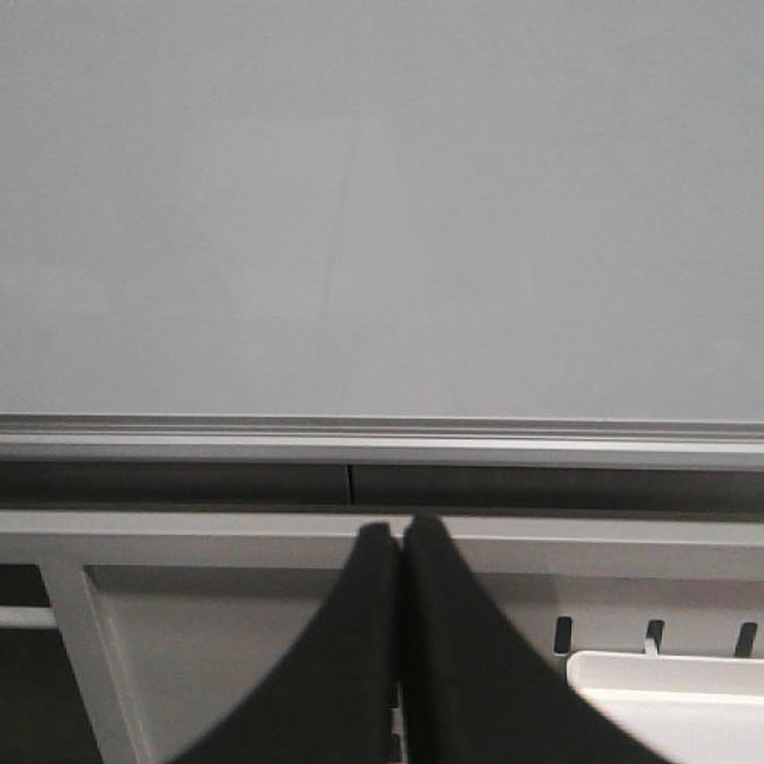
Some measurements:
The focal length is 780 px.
### Give the sideways, vertical and forward/back distances from the fingertips to the white tray at pixel (750, 701). Answer in m. Roughly is fine.
right by 0.16 m, down by 0.19 m and forward by 0.18 m

### How far off are the gripper fingertips from the board at pixel (400, 191)? Answer in m. Roughly is fine.
about 0.17 m

